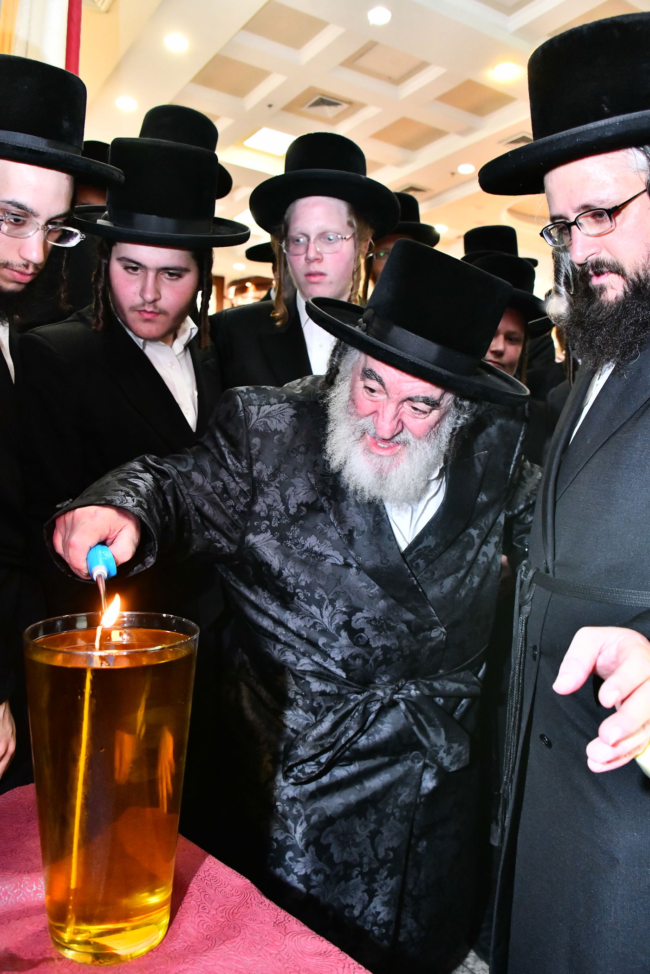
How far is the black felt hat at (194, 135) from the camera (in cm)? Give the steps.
Opposite edges: (146, 113), (232, 182)
Real size ≈ 24.8 cm
Apparent size = √((232 - 146)² + (182 - 113)²) = 110 px
Focal length ≈ 760 px
Depth = focal length × real size / apparent size = 760 × 24.8 / 110 = 171.3 cm
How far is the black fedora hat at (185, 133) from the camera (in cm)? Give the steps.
Opposite edges: (144, 115), (232, 185)
Real size ≈ 25.1 cm
Apparent size = √((232 - 144)² + (185 - 115)²) = 112 px
Depth = focal length × real size / apparent size = 760 × 25.1 / 112 = 170.3 cm
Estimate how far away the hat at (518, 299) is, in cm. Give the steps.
Opposite edges: (488, 253), (550, 330)
Real size ≈ 27.1 cm
Apparent size = √((550 - 488)² + (330 - 253)²) = 99 px
Depth = focal length × real size / apparent size = 760 × 27.1 / 99 = 208.0 cm
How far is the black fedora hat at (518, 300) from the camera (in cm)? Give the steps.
Opposite edges: (488, 252), (549, 330)
Real size ≈ 27.2 cm
Apparent size = √((549 - 488)² + (330 - 252)²) = 99 px
Depth = focal length × real size / apparent size = 760 × 27.2 / 99 = 208.8 cm
